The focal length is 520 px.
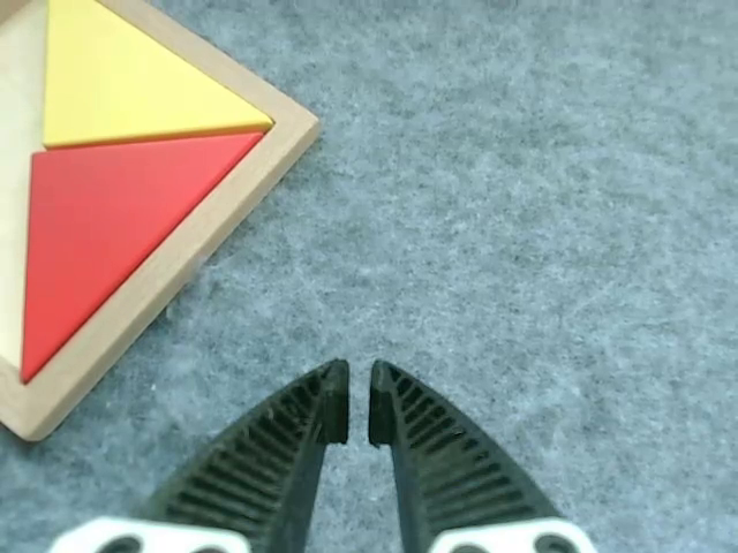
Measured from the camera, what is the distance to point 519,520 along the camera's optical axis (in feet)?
0.263

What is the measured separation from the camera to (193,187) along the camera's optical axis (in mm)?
154

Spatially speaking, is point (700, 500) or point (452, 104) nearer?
point (700, 500)

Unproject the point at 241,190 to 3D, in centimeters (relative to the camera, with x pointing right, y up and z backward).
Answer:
(-4.2, 2.6, -15.5)

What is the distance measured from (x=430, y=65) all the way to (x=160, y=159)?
0.316 feet

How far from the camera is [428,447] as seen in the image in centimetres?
9.5

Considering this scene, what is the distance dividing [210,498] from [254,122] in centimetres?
11.5

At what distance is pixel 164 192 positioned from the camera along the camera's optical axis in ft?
0.501

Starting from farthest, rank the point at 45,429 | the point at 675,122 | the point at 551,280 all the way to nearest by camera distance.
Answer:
the point at 675,122 > the point at 551,280 > the point at 45,429

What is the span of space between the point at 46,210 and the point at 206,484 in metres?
0.106

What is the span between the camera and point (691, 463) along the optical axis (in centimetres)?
14.8

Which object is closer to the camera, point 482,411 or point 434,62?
point 482,411

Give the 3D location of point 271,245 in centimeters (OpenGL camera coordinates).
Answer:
(-3.4, 1.0, -16.0)

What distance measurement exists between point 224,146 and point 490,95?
0.302 feet

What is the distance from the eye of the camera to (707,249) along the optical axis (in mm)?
169

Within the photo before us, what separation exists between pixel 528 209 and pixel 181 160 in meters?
0.109

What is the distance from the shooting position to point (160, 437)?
14.2 cm

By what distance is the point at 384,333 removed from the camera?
15.4 centimetres

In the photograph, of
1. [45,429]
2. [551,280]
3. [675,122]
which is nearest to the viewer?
[45,429]

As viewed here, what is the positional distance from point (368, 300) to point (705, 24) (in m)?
0.169

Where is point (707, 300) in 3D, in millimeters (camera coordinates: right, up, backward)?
(102, -7, -163)

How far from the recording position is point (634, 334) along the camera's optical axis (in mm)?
158

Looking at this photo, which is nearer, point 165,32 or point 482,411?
point 482,411
